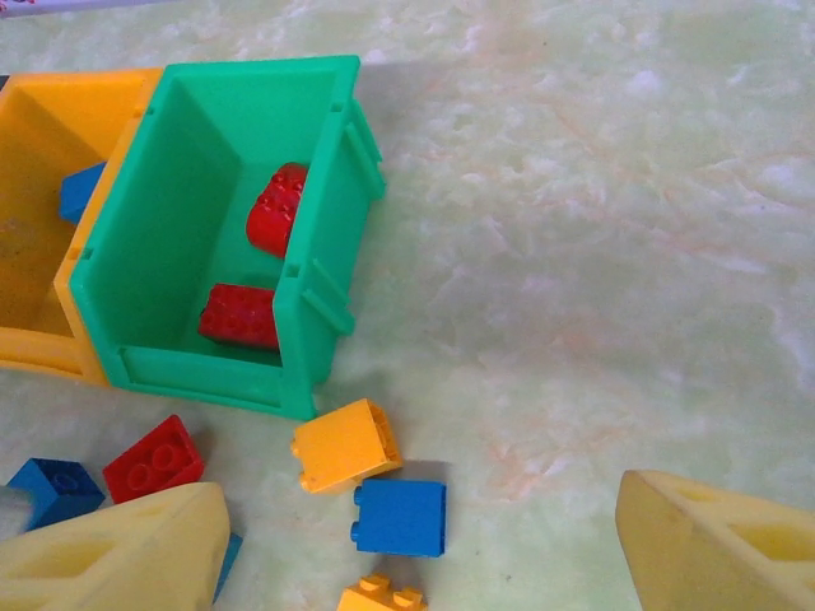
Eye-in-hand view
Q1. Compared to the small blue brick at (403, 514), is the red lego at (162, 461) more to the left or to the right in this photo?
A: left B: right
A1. A: left

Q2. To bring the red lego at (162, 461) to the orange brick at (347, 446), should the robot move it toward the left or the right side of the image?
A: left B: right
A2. B: right

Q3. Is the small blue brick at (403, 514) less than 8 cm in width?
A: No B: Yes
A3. B: Yes

